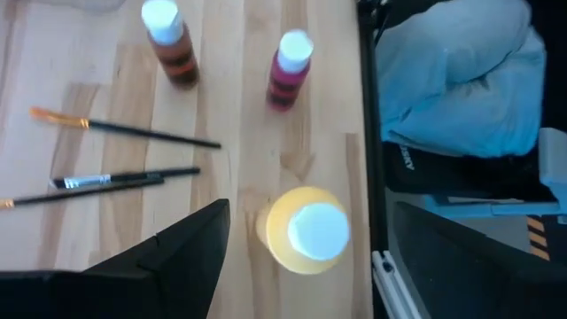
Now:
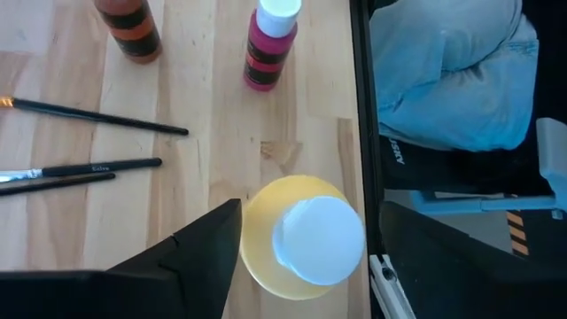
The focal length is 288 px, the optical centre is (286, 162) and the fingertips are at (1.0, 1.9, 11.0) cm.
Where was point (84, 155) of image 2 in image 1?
[140, 164]
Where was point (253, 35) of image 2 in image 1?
[275, 71]
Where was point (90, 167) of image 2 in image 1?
[145, 173]
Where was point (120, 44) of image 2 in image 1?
[168, 75]
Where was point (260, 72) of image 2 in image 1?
[280, 98]
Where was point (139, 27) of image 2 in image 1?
[185, 65]
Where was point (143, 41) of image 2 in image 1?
[187, 73]
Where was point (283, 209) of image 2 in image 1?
[295, 211]
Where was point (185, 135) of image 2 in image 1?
[218, 148]
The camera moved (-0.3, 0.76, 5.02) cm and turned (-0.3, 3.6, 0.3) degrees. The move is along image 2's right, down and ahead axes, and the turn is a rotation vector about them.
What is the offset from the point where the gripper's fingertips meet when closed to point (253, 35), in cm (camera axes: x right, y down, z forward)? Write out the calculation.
In image 1: (275, 71)
Lens distortion: small
Without the rotation = (275, 71) rotated by (0.3, -3.6, -0.3) degrees = (256, 69)
Disparity in y = 69 - 35 = 34 px
Pixels from centre = 69 - 162 = -93 px
Depth = (focal length * move down - pixels from centre * move ahead) / disparity = (288 * 0.76 - (-93) * 5.02) / 34 = (218.88 - (-466.86)) / 34 = 685.74 / 34 = 20.2 cm
Right of the camera = (x - centre x) * depth / focal length = (253 - 286) * 20.2 / 288 = -2.3 cm
Down from the camera = (y - centre y) * depth / focal length = (35 - 162) * 20.2 / 288 = -8.9 cm
Offset = (right, down, depth) - fingertips = (-2.3, -8.9, 20.2) - (1.0, 1.9, 11.0) = (-3.3, -10.8, 9.2) cm
Would closing now pinch that exact spot? no
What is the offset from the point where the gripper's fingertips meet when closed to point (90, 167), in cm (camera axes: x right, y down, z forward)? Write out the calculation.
In image 1: (145, 173)
Lens distortion: small
Without the rotation = (145, 173) rotated by (0.3, -3.6, -0.3) degrees = (122, 173)
Disparity in x = 122 - 90 = 32 px
Pixels from centre = 122 - 286 = -164 px
Depth = (focal length * move right - pixels from centre * move ahead) / disparity = (288 * (-0.3) - (-164) * 5.02) / 32 = (-86.4 - (-823.28)) / 32 = 736.88 / 32 = 23.0 cm
Right of the camera = (x - centre x) * depth / focal length = (90 - 286) * 23.0 / 288 = -15.7 cm
Down from the camera = (y - centre y) * depth / focal length = (167 - 162) * 23.0 / 288 = 0.4 cm
Offset = (right, down, depth) - fingertips = (-15.7, 0.4, 23.0) - (1.0, 1.9, 11.0) = (-16.7, -1.5, 12.0) cm
Would closing now pinch that exact spot? no
